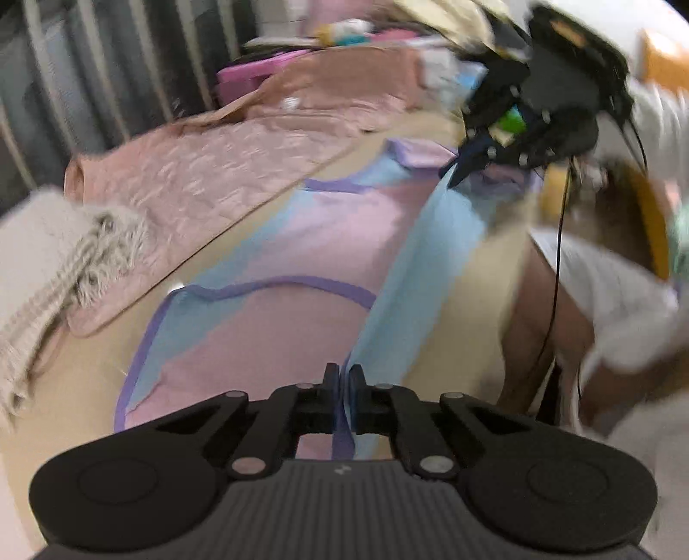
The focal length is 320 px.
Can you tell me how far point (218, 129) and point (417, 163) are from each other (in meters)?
0.516

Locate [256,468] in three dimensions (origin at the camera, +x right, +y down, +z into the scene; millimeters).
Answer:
(-18, 36, 58)

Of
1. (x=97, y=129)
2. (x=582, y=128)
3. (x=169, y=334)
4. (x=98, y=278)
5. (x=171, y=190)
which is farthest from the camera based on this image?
(x=97, y=129)

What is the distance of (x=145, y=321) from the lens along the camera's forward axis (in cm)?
28.5

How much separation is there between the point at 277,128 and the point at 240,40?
49.1cm

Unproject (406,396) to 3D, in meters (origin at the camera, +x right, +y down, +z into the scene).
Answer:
(0.019, 0.032, 0.096)

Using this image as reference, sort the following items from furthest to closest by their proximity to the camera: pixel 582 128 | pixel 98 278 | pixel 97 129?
pixel 97 129 → pixel 98 278 → pixel 582 128

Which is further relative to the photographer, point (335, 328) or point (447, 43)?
point (447, 43)

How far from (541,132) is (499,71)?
78 mm

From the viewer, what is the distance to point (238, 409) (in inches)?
3.29

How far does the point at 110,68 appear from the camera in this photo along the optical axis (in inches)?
18.47

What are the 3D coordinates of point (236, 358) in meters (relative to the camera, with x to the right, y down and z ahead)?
(-0.085, 0.051, 0.241)

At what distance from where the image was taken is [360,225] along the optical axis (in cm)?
32.2

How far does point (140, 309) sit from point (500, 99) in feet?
1.342

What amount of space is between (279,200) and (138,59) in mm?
648

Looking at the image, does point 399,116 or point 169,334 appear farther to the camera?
point 399,116

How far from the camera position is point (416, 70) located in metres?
0.519

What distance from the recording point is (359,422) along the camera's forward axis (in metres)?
0.098

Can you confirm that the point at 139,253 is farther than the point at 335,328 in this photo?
Yes

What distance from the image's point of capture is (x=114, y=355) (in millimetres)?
260

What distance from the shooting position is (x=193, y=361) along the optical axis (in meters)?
0.243

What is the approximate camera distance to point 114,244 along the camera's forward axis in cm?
32.5

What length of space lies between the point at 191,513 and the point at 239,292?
256 millimetres
